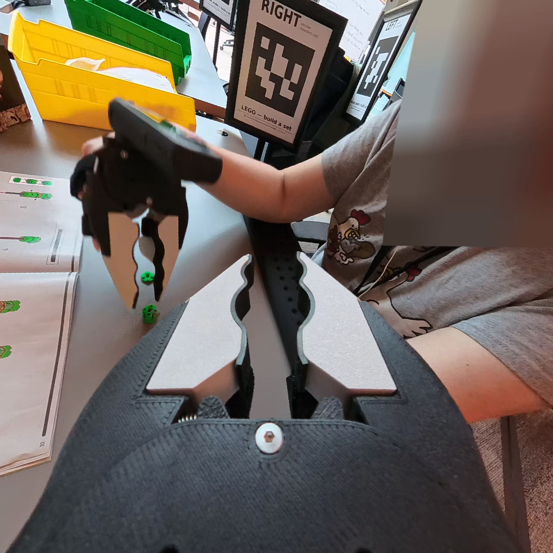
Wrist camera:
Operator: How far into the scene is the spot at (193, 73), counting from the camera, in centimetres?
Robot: About 87.7 centimeters.
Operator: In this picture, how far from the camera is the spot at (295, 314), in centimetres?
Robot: About 35.4 centimeters.
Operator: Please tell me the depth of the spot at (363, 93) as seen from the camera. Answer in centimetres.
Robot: About 82.3 centimeters.
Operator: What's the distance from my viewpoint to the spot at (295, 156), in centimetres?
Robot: About 114.4 centimeters.
